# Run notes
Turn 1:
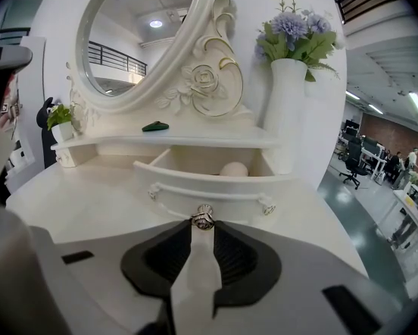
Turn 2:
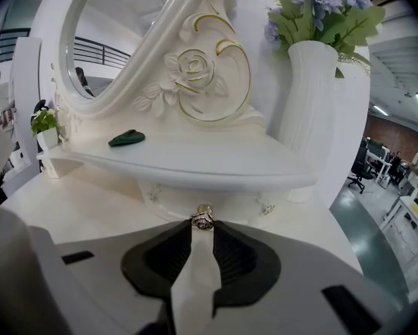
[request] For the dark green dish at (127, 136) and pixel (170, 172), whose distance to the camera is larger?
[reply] dark green dish at (127, 136)
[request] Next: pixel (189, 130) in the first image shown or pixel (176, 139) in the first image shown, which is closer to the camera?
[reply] pixel (176, 139) in the first image shown
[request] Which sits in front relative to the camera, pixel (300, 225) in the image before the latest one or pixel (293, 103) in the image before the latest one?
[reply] pixel (300, 225) in the image before the latest one
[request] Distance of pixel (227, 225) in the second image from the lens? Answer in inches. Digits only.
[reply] 3.7
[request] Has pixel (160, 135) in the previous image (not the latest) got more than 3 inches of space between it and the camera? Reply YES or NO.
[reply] YES
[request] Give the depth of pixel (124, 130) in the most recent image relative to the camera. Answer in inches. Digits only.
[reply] 8.2
